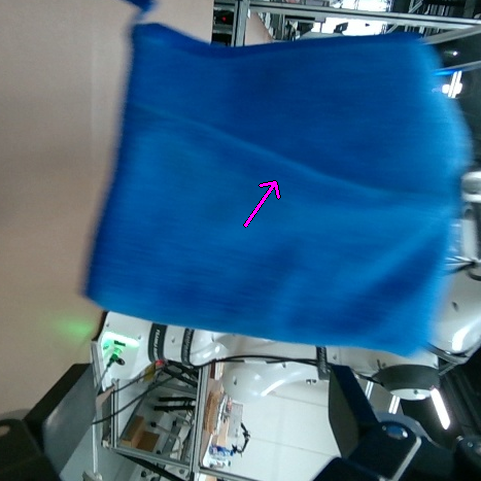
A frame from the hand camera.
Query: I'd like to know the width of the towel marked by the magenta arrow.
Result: About 138 millimeters.
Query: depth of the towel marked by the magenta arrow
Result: About 158 millimeters.
